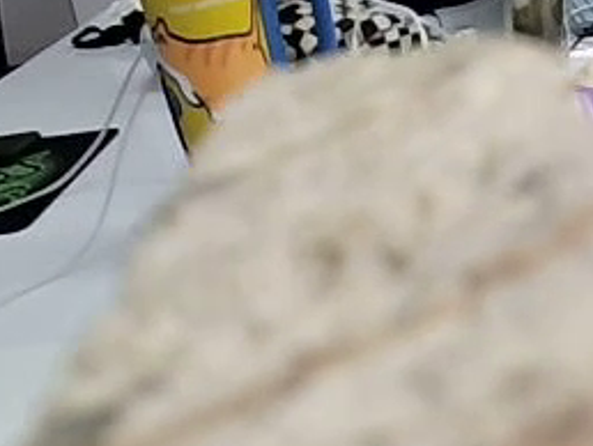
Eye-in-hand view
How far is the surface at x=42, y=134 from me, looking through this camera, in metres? approx. 0.888 metres
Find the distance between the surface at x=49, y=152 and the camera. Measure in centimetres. approx. 82.2 centimetres
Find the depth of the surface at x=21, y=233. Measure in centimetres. approx. 65.2 centimetres
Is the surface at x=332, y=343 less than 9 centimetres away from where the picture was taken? yep
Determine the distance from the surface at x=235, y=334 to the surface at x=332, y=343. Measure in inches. approx. 0.3 inches
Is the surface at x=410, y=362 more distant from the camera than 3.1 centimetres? yep
